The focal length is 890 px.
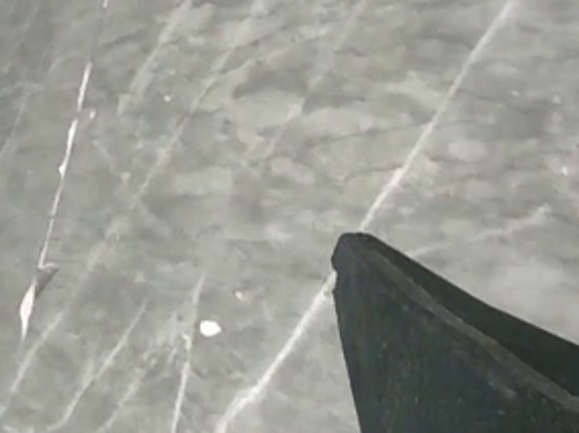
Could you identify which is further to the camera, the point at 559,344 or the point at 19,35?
the point at 19,35

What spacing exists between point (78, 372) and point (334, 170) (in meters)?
0.12

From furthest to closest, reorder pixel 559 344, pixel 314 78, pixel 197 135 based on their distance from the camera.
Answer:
1. pixel 197 135
2. pixel 314 78
3. pixel 559 344

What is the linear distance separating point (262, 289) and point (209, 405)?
4.1 cm

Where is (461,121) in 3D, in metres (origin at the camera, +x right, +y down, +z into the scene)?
(0.045, -0.026, 0.254)

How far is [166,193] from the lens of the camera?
306 millimetres

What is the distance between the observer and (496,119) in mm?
250

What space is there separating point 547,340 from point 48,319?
10.07 inches

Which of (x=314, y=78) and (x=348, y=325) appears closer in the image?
(x=348, y=325)

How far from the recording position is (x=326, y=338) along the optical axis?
26.9cm

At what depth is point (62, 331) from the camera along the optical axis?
326mm

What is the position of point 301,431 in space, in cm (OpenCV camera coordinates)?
(0.2, 6.2, 27.0)

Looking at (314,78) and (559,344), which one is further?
(314,78)

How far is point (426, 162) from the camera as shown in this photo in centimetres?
25.8

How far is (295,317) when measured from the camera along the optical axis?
10.81 inches

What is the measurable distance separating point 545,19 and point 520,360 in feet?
0.55

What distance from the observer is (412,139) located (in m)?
0.26

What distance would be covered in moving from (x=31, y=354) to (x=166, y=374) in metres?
0.07

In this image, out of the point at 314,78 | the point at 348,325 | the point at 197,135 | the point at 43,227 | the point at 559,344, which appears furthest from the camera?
the point at 43,227

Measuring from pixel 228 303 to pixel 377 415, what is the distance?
0.16 m

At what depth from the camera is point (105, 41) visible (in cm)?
33.0

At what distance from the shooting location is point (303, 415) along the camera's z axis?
0.887ft

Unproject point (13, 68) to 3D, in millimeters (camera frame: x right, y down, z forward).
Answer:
(-116, -62, 358)
